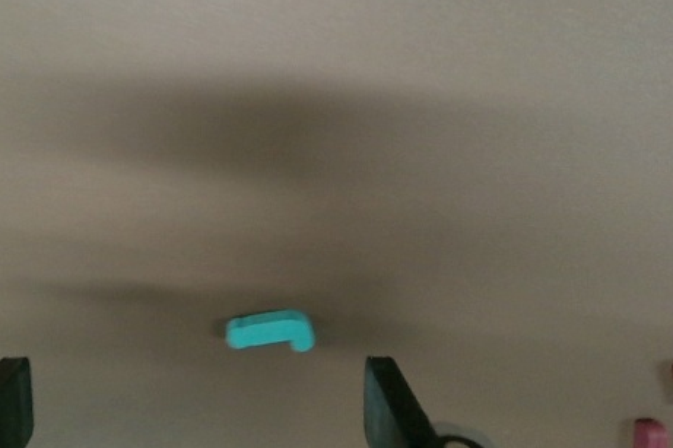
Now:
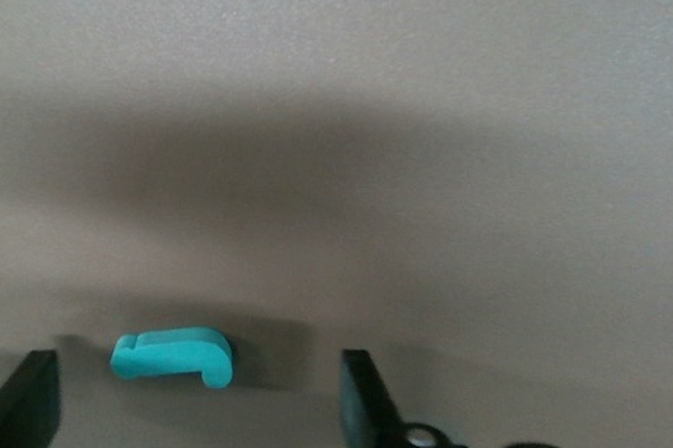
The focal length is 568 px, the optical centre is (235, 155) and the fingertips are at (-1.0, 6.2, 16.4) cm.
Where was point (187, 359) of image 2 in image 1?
[280, 332]
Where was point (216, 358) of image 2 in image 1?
[301, 330]
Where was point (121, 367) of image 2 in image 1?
[235, 341]
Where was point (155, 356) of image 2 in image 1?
[257, 332]
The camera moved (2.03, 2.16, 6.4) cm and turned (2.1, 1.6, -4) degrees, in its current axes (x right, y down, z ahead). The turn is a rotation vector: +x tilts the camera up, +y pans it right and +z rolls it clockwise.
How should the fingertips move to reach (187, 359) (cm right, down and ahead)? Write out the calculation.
Same point in image 1: (280, 332)
Lens distortion: small
Without the rotation = (280, 332) rotated by (-2.1, -1.6, 4) degrees = (251, 357)
Parallax in x = 251 − 187 = 64 px
Pixels from centre = 251 − 235 = 16 px
Depth = (focal length × move right − pixels from centre × move ahead) ÷ parallax = (568 × 2.03 − 16 × 6.4) ÷ 64 = (1153.04 − 102.4) ÷ 64 = 1050.64 ÷ 64 = 16.4 cm
Right of the camera = (x − centre x) × depth ÷ focal length = (187 − 235) × 16.4 ÷ 568 = -1.4 cm
Down from the camera = (y − centre y) × depth ÷ focal length = (359 − 155) × 16.4 ÷ 568 = 5.9 cm
Offset = (right, down, depth) − fingertips = (-1.4, 5.9, 16.4) − (-1.0, 6.2, 16.4) = (-0.4, -0.3, 0.0) cm
Is that point where the fingertips would close? yes
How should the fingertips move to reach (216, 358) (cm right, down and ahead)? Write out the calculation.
Same point in image 1: (301, 330)
Lens distortion: small
Without the rotation = (301, 330) rotated by (-2.1, -1.6, 4) degrees = (272, 356)
Parallax in x = 272 − 216 = 56 px
Pixels from centre = 272 − 235 = 37 px
Depth = (focal length × move right − pixels from centre × move ahead) ÷ parallax = (568 × 2.03 − 37 × 6.4) ÷ 56 = (1153.04 − 236.8) ÷ 56 = 916.24 ÷ 56 = 16.4 cm
Right of the camera = (x − centre x) × depth ÷ focal length = (216 − 235) × 16.4 ÷ 568 = -0.5 cm
Down from the camera = (y − centre y) × depth ÷ focal length = (358 − 155) × 16.4 ÷ 568 = 5.9 cm
Offset = (right, down, depth) − fingertips = (-0.5, 5.9, 16.4) − (-1.0, 6.2, 16.4) = (0.5, -0.3, 0.0) cm
Is that point where the fingertips would close? yes
